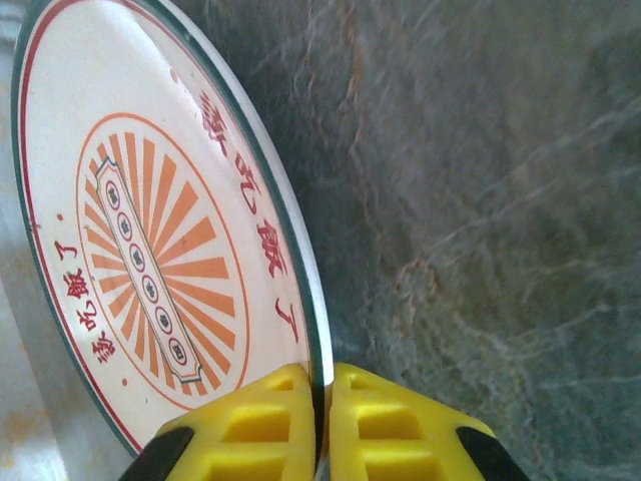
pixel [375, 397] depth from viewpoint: 73 millimeters
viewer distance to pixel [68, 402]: 299 millimeters
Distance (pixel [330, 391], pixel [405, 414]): 18 millimeters
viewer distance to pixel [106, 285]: 168 millimeters
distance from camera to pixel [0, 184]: 260 millimeters
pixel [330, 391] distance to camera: 82 millimeters
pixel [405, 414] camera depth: 71 millimeters
